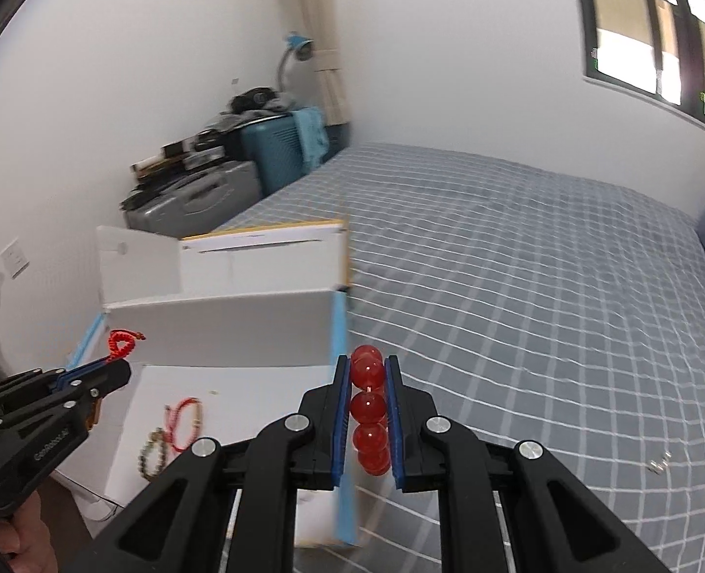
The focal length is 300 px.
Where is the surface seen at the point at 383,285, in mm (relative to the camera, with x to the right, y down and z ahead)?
(53, -2, 517)

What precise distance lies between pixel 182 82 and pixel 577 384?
4.470 feet

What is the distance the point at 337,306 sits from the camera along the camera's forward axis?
11.22 inches

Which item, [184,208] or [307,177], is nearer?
[184,208]

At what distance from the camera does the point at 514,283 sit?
492 millimetres

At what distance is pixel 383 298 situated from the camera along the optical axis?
487mm

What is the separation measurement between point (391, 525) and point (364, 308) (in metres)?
0.319

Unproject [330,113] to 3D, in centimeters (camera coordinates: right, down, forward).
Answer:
(-9.7, -70.7, 109.0)

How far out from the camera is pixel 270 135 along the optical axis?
94.2 centimetres

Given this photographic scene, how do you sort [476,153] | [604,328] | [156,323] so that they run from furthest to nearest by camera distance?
[476,153] → [604,328] → [156,323]

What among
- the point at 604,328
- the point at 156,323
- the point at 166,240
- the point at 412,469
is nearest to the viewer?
the point at 412,469

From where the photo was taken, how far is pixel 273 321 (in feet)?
1.066

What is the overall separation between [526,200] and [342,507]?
0.895 m

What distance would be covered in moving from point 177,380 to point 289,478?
394mm

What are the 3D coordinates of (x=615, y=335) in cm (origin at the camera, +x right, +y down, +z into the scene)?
(42.9, 7.9, 34.9)

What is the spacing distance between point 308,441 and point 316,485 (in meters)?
0.012

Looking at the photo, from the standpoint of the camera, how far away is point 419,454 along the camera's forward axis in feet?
0.209

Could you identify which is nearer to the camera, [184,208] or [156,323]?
[156,323]

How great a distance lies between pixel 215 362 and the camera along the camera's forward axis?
1.216 feet

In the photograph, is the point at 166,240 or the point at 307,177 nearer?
the point at 166,240

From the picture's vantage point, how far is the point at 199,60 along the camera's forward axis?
79.5 centimetres

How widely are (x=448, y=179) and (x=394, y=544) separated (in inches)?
37.25

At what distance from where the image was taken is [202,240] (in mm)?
537
